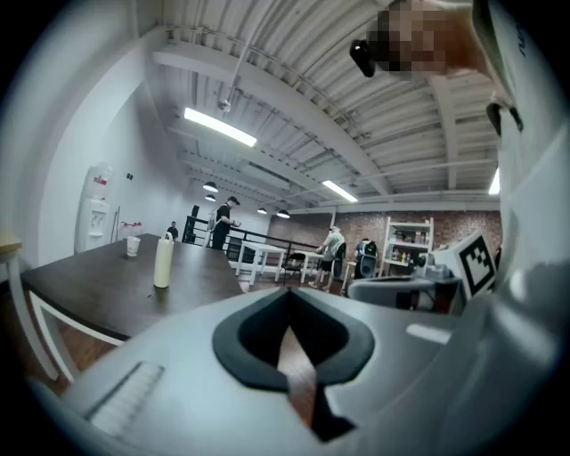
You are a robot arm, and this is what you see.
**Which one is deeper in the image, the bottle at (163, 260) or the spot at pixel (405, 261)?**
The spot at pixel (405, 261).

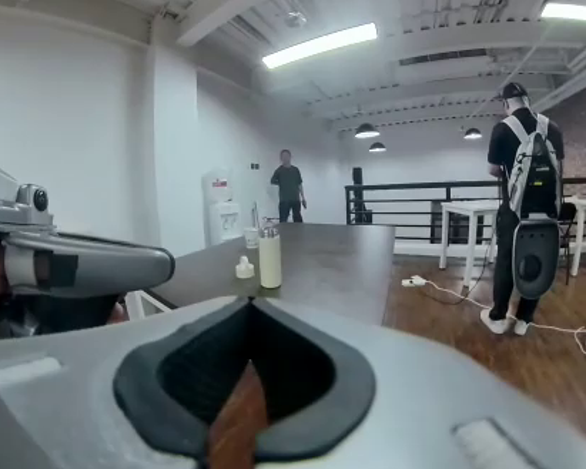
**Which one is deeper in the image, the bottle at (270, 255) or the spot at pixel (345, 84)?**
The spot at pixel (345, 84).

